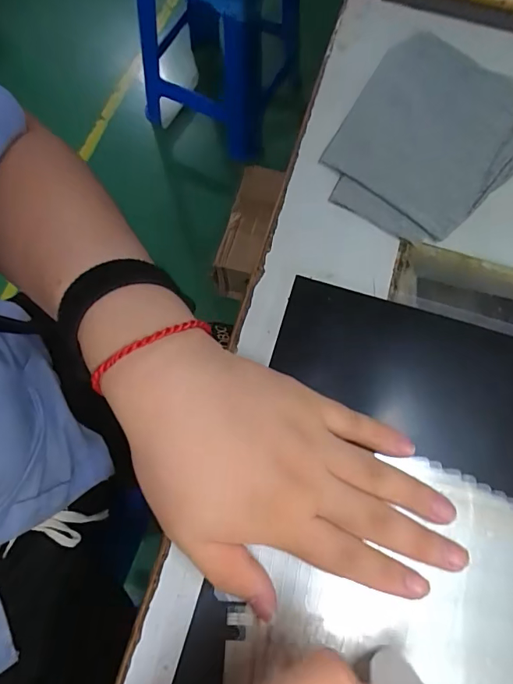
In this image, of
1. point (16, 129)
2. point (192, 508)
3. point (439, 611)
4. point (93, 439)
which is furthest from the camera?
point (93, 439)

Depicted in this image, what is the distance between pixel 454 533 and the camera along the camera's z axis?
228 mm

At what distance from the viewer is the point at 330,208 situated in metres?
0.289

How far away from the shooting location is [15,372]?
0.402m

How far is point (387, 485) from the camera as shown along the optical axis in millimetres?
223

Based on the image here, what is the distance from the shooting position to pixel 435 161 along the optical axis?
0.287 meters

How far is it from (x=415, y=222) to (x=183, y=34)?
3.788ft

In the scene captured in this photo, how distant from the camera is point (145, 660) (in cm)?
21.4

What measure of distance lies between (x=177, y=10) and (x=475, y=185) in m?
1.078

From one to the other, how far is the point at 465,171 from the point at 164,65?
51.73 inches

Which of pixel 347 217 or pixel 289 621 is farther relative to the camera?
pixel 347 217

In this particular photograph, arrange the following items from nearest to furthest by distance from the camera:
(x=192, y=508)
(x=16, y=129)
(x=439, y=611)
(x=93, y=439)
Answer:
(x=192, y=508)
(x=439, y=611)
(x=16, y=129)
(x=93, y=439)

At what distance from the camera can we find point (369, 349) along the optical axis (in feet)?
0.957

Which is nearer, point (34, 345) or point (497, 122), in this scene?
point (497, 122)

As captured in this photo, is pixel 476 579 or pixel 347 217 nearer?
pixel 476 579

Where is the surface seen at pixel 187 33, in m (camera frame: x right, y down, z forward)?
(-0.178, -0.798, 1.141)

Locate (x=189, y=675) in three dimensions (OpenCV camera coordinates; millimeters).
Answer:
(-32, 160, 216)

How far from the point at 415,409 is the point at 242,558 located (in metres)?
0.171

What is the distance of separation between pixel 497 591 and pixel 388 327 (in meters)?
0.151

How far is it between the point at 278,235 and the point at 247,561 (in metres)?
0.187

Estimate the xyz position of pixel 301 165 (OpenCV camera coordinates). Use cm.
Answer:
(3.1, -12.0, 29.9)

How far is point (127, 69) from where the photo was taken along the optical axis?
1226mm

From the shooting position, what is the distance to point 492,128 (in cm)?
30.2
